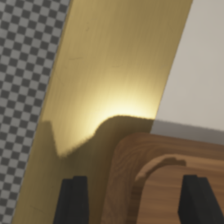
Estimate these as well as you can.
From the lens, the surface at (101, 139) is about 0.188m away.
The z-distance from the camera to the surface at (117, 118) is 0.188m.
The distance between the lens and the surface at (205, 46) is 0.191m.
